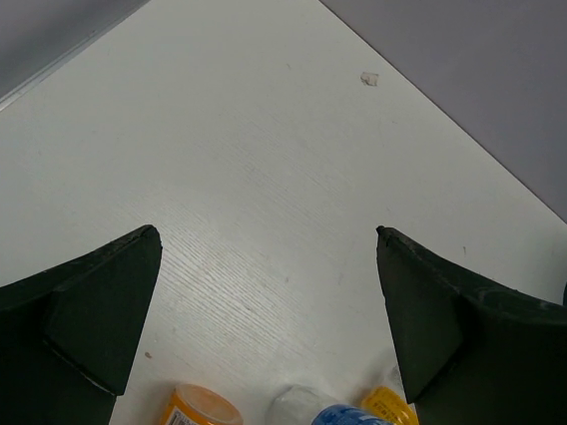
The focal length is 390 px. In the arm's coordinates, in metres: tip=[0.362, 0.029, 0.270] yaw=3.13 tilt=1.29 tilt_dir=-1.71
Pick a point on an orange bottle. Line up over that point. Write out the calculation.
Orange bottle: pixel (201, 410)
Where the gripper would land: (169, 300)
Gap right in the picture ~ 0.022 m
Gap up in the picture ~ -0.086 m
Picture right, in the arm's axes = (cos(yaw), sin(yaw)) = (cos(3.13), sin(3.13)) = (-1.000, 0.012)
Picture up, in the arm's axes = (-sin(yaw), cos(yaw)) = (-0.012, -1.000)
Move = gap right * picture right + gap up * picture up = 0.022 * (-1.000, 0.012) + (-0.086) * (-0.012, -1.000) = (-0.021, 0.086) m
Target = tip + move = (0.362, 0.029) + (-0.021, 0.086) = (0.341, 0.115) m
Length of the move = sqrt((-0.021)**2 + 0.086**2) = 0.089 m
Lined up already (within 0.02 m)? 0.089 >= 0.02, so no
